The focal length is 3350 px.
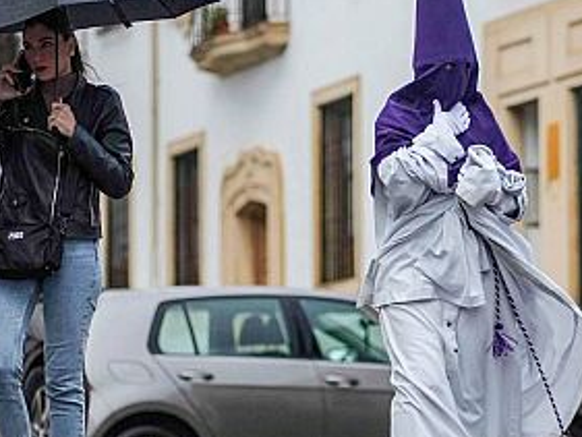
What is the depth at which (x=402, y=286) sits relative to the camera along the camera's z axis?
37.0ft

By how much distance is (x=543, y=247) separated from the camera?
27618 mm

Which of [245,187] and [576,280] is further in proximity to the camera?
[245,187]

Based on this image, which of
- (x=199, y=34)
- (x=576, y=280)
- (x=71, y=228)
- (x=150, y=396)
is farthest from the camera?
(x=199, y=34)

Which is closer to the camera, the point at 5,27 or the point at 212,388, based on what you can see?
the point at 5,27

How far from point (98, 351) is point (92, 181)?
7.57 m

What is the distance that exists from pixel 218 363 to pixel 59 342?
805 centimetres

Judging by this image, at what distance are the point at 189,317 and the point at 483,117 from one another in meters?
7.79

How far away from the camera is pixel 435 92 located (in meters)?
11.5

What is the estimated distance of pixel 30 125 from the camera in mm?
11153

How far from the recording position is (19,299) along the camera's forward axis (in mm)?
11025

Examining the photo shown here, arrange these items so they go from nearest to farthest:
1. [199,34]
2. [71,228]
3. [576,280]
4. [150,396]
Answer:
[71,228]
[150,396]
[576,280]
[199,34]

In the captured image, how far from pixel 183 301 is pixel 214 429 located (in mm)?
913

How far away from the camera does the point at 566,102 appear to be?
88.6ft

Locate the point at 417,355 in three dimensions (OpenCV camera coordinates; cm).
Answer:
(42, 46, 1118)

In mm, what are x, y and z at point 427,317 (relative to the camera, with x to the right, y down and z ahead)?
(460, 335, 11286)

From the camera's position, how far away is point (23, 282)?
36.2ft

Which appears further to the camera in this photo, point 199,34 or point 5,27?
point 199,34

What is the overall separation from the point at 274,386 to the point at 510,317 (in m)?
7.56

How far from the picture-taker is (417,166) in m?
11.2

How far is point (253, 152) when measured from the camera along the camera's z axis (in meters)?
34.2

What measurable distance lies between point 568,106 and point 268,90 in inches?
286

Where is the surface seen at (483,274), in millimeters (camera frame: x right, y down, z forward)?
(658, 191, 11450)
